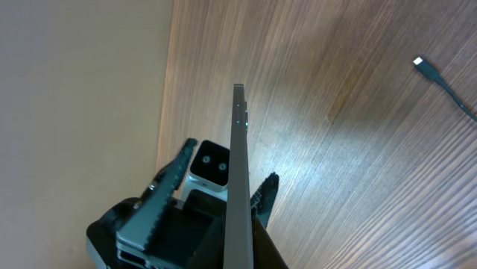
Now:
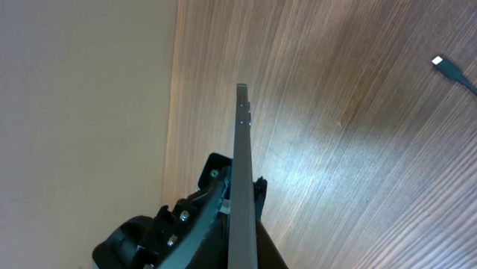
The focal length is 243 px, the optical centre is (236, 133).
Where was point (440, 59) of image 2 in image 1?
[420, 60]
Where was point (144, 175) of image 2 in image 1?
[137, 163]
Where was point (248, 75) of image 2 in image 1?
[242, 66]
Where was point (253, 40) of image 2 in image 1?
[247, 33]
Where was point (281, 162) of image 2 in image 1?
[270, 153]
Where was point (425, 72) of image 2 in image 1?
[406, 71]
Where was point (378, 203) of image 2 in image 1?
[359, 194]
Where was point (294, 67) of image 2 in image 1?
[285, 61]
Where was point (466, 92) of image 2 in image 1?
[443, 92]
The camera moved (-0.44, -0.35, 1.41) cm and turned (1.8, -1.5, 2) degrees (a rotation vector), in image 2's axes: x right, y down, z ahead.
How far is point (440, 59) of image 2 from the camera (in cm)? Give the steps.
In image 1: (420, 60)
Lens distortion: small
With the camera's turn undone = (420, 60) rotated by (-1.8, 1.5, -2) degrees = (426, 60)
Disparity in x = 426 - 440 = -14 px
Pixels from centre = 426 - 236 = 190 px
Depth = (focal length * move right - pixels from centre * move ahead) / disparity = (243 * (-0.44) - 190 * 1.41) / (-14) = (-106.92 - 267.9) / (-14) = -374.82 / (-14) = 26.8 cm
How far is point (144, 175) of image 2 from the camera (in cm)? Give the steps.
In image 1: (137, 163)
Lens distortion: small
With the camera's turn undone = (137, 163) rotated by (-1.8, 1.5, -2) degrees = (145, 174)
Disparity in x = 145 - 144 = 1 px, too small to triangulate
Depth ~ 67.0 cm
